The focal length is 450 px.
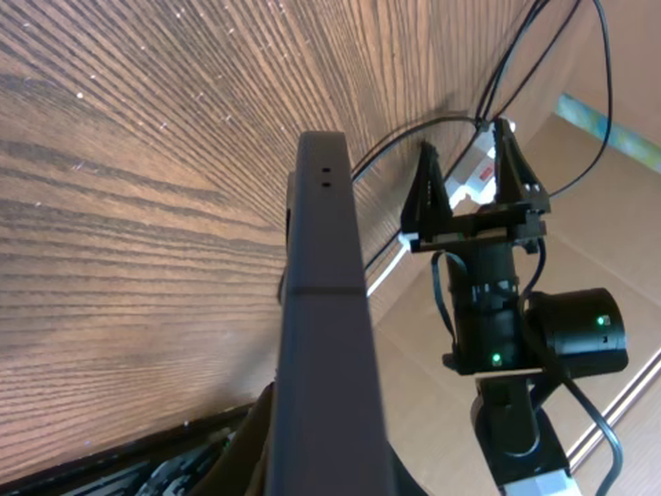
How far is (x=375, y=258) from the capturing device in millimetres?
569

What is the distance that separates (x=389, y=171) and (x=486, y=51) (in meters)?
0.135

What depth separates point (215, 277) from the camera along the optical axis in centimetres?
28.0

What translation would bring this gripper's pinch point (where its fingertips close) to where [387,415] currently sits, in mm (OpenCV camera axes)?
(122, 313, 835)

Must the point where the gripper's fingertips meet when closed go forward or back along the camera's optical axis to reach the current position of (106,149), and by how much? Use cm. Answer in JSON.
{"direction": "forward", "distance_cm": 6.2}

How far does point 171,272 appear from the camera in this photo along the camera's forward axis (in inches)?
9.35

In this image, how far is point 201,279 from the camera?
26.8 centimetres

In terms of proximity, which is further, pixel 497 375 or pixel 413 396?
pixel 413 396

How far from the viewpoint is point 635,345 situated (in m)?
0.845

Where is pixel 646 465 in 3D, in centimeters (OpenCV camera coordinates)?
(56.7, 38.9, 81.2)

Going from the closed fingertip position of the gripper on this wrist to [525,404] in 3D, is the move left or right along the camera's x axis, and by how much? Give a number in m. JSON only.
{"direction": "right", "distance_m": 0.155}

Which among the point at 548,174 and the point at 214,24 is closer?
the point at 214,24

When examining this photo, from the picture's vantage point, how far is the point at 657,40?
0.657 metres

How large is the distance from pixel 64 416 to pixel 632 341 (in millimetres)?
938

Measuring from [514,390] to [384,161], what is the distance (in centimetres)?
21.0

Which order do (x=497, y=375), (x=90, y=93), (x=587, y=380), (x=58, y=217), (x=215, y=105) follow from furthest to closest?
(x=587, y=380), (x=497, y=375), (x=215, y=105), (x=58, y=217), (x=90, y=93)

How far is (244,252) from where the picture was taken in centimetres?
28.8

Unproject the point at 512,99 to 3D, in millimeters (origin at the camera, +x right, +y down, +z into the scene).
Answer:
(234, -190, 579)

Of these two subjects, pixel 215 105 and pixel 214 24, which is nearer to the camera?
pixel 214 24

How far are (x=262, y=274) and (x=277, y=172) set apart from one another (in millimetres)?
99

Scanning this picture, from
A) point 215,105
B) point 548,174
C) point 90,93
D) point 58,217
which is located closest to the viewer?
point 90,93

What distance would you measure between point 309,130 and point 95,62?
0.133 m

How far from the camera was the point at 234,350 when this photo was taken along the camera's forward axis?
1.279 feet

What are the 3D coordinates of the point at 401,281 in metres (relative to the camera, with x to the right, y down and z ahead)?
(0.131, 0.063, 0.840)

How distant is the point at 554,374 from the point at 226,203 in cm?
29.1

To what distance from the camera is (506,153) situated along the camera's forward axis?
368 millimetres

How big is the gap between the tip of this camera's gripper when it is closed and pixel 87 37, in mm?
122
